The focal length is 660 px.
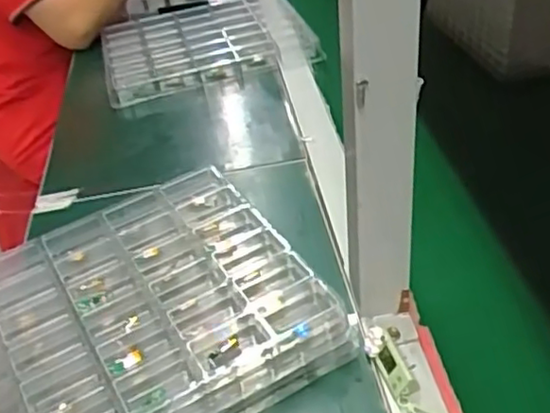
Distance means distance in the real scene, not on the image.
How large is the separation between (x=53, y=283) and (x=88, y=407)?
14.0 centimetres

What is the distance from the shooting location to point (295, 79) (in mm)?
883

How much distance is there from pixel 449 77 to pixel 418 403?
0.502 meters

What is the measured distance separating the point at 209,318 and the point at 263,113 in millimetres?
366

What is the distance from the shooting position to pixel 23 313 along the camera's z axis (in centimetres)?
54.4

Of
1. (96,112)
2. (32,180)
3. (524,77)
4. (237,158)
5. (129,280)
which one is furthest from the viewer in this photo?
(32,180)

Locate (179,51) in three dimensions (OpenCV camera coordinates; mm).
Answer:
(-133, -215, 936)

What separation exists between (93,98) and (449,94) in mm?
544

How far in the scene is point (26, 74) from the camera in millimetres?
1105

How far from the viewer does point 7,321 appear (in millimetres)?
536

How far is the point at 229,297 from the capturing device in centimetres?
52.3

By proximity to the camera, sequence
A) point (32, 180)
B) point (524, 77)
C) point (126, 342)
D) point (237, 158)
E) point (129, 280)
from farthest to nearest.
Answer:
point (32, 180) > point (524, 77) > point (237, 158) > point (129, 280) > point (126, 342)

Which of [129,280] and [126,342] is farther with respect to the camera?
[129,280]

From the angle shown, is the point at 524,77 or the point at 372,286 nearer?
the point at 372,286

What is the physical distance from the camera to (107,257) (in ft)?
1.896

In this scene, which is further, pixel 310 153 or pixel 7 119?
pixel 7 119

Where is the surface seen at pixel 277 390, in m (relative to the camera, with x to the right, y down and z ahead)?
(0.002, 0.135, 0.478)

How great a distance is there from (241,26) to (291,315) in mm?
575

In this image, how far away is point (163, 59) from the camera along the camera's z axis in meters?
0.921

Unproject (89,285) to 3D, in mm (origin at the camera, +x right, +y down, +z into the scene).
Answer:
(-155, 67, 554)

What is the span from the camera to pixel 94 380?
48.8 centimetres

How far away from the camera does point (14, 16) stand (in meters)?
1.011

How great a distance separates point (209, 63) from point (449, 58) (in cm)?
31.5
